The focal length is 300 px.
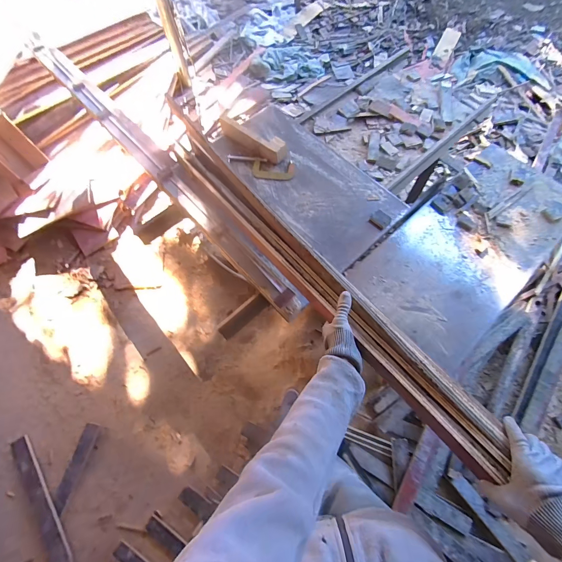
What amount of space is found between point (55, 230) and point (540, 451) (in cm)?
226.3

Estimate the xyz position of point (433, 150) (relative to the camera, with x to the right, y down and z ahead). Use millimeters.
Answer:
(613, -520, 1155)

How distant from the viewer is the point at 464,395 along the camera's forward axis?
49.6 cm

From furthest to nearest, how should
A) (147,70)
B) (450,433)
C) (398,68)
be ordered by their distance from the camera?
(147,70), (398,68), (450,433)

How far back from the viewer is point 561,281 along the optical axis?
4.755ft

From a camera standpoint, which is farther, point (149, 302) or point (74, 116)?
point (74, 116)

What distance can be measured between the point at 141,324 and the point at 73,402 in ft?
1.480

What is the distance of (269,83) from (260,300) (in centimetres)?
209.4

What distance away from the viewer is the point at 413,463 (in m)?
1.175

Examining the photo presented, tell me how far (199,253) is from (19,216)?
1.059 metres

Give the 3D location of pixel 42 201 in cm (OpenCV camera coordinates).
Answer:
(-136.2, -45.5, 179.1)

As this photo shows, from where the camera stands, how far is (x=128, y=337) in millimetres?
1599

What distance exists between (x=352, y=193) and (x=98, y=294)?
4.875 ft

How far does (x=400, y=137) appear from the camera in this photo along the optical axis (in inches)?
46.79

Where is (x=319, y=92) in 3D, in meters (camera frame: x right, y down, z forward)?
(0.301, -1.430, 2.254)

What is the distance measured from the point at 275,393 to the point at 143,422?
2.133ft

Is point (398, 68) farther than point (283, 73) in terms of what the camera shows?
No

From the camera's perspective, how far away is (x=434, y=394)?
506 mm

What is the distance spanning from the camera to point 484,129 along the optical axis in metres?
1.865

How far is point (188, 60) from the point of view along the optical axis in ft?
6.851

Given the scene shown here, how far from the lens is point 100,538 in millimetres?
1238

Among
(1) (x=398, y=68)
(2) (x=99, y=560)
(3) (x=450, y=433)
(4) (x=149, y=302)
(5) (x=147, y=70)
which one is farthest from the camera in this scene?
(5) (x=147, y=70)

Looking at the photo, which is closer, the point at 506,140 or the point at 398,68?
the point at 398,68
